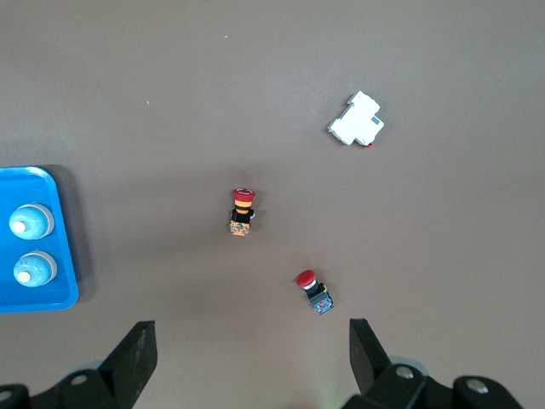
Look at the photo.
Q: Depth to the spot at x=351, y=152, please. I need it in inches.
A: Roughly 22.5 in
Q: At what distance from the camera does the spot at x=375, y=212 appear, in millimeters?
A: Roughly 596 mm
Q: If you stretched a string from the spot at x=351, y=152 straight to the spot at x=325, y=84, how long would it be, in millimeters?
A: Roughly 122 mm
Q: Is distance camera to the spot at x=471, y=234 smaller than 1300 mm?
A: Yes
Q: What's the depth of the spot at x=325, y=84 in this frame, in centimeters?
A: Roughly 54.6 cm
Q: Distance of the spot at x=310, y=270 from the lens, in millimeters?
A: Roughly 616 mm
